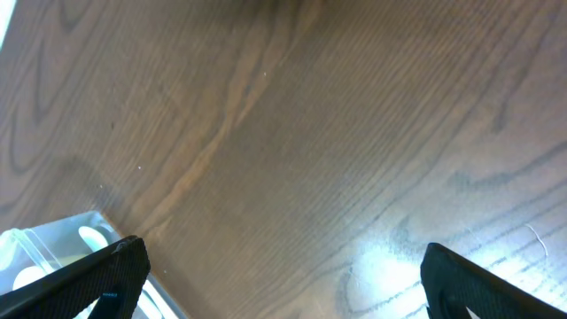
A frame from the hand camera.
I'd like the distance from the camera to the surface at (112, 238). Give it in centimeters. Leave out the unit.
37.8
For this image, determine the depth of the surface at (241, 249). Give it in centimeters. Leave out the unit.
32.4
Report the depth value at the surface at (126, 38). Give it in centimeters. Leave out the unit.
32.9
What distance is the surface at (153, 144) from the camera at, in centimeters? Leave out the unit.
34.1
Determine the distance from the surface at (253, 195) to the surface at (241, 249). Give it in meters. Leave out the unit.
0.067
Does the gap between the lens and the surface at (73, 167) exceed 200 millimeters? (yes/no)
yes
